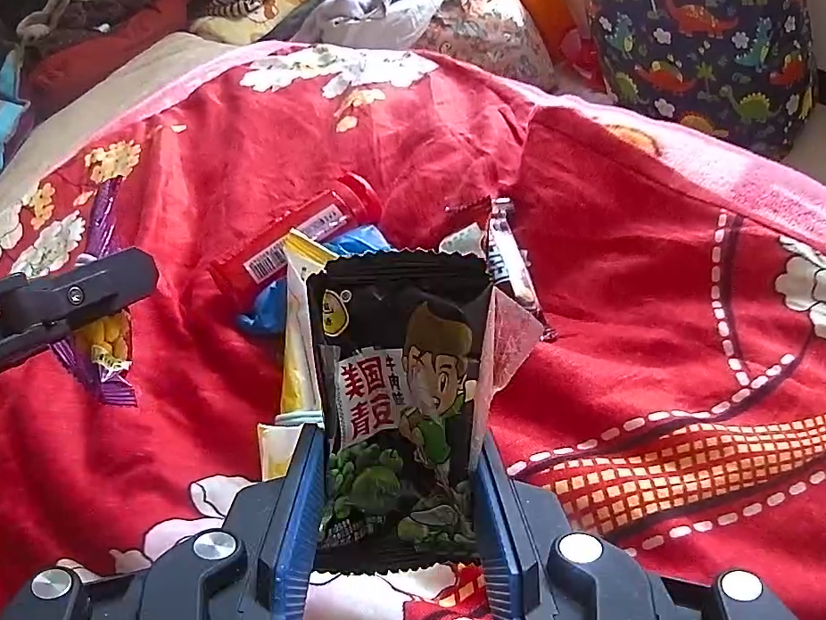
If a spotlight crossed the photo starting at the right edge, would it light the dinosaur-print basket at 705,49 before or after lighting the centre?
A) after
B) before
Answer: B) before
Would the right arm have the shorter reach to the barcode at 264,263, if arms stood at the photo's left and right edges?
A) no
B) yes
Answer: A) no
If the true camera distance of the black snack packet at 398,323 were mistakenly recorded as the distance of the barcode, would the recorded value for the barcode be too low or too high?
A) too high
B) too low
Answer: B) too low
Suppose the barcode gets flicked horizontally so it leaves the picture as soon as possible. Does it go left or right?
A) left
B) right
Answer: A) left
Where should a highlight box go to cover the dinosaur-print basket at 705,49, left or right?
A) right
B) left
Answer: A) right
